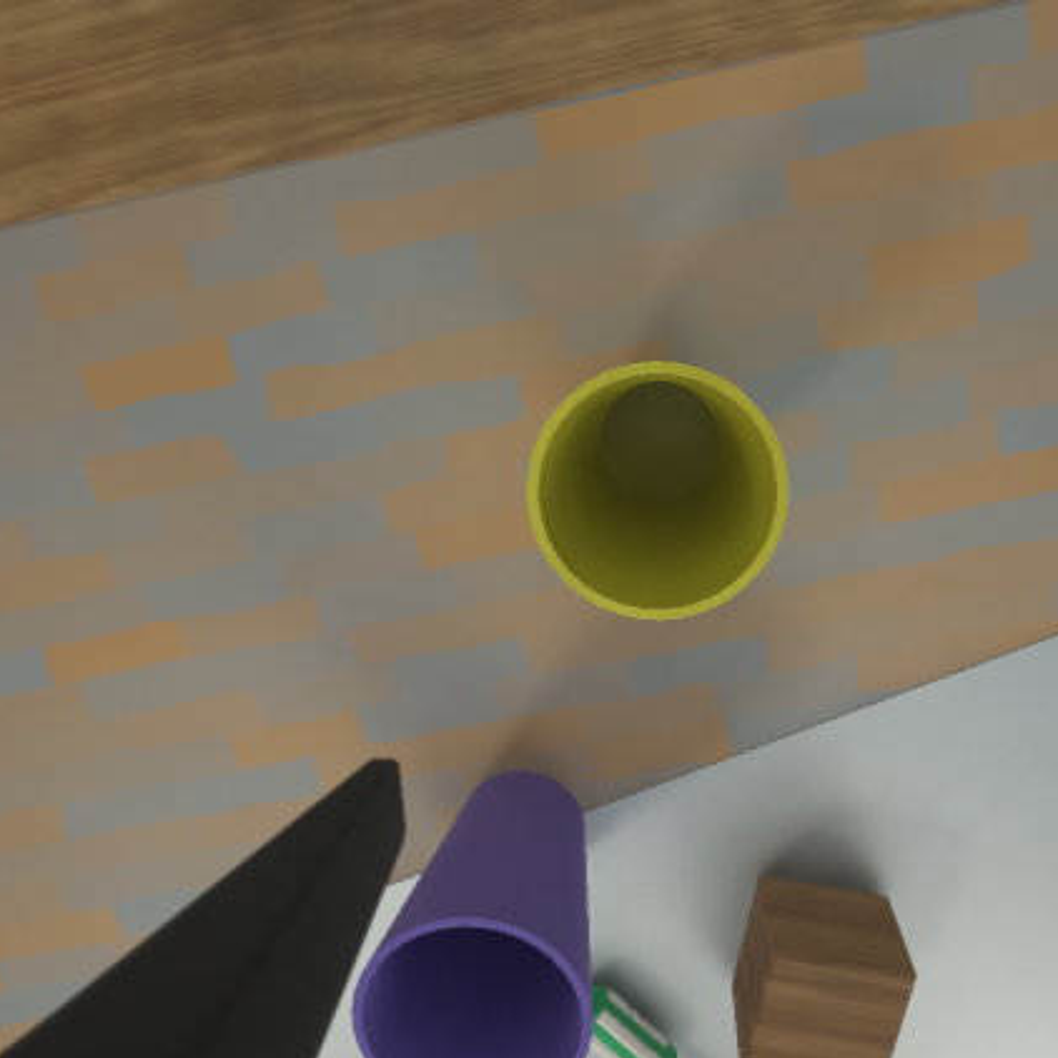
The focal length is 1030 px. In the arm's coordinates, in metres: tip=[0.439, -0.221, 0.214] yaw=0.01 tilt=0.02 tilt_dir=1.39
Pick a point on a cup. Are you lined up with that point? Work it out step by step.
Cup: pixel (658, 490)
Going straight down, the gripper lands at: (724, 465)
Gap right in the image ~ -0.023 m
Gap up in the image ~ -0.012 m
Image right, in the arm's axes = (cos(yaw), sin(yaw)) = (cos(0.01), sin(0.01)) = (1.000, 0.010)
Image up, in the arm's axes = (-sin(yaw), cos(yaw)) = (-0.010, 1.000)
Move = gap right * image right + gap up * image up = -0.023 * (1.000, 0.010) + (-0.012) * (-0.010, 1.000) = (-0.023, -0.012) m
Target = tip + move = (0.439, -0.221) + (-0.023, -0.012) = (0.416, -0.233) m
Distance to move = sqrt((-0.023)**2 + (-0.012)**2) = 0.026 m
Lined up (within 0.02 m)? 0.026 >= 0.02, so no
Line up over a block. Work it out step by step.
Block: pixel (821, 986)
Going straight down, the gripper lands at: (724, 465)
Gap right in the image ~ 0.033 m
Gap up in the image ~ -0.184 m
Image right, in the arm's axes = (cos(yaw), sin(yaw)) = (cos(0.01), sin(0.01)) = (1.000, 0.010)
Image up, in the arm's axes = (-sin(yaw), cos(yaw)) = (-0.010, 1.000)
Move = gap right * image right + gap up * image up = 0.033 * (1.000, 0.010) + (-0.184) * (-0.010, 1.000) = (0.035, -0.184) m
Target = tip + move = (0.439, -0.221) + (0.035, -0.184) = (0.474, -0.405) m
Distance to move = sqrt(0.035**2 + (-0.184)**2) = 0.187 m
Lined up before moving (within 0.02 m)? 0.187 >= 0.02, so no
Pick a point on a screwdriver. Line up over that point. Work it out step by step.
Screwdriver: pixel (640, 1051)
Going straight down, the gripper lands at: (724, 465)
Gap right in the image ~ -0.034 m
Gap up in the image ~ -0.240 m
Image right, in the arm's axes = (cos(yaw), sin(yaw)) = (cos(0.01), sin(0.01)) = (1.000, 0.010)
Image up, in the arm's axes = (-sin(yaw), cos(yaw)) = (-0.010, 1.000)
Move = gap right * image right + gap up * image up = -0.034 * (1.000, 0.010) + (-0.240) * (-0.010, 1.000) = (-0.032, -0.240) m
Target = tip + move = (0.439, -0.221) + (-0.032, -0.240) = (0.407, -0.461) m
Distance to move = sqrt((-0.032)**2 + (-0.240)**2) = 0.242 m
Lined up before moving (within 0.02 m)? 0.242 >= 0.02, so no
